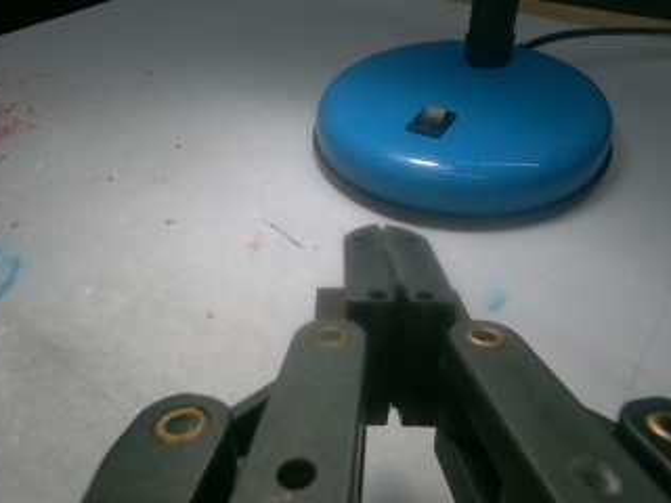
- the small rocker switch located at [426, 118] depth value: 196 mm.
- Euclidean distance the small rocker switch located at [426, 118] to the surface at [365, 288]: 140 mm.
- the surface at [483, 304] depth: 158 mm.
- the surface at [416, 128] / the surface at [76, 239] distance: 153 mm.
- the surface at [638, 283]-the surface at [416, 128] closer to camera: The surface at [638, 283].
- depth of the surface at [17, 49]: 364 mm.
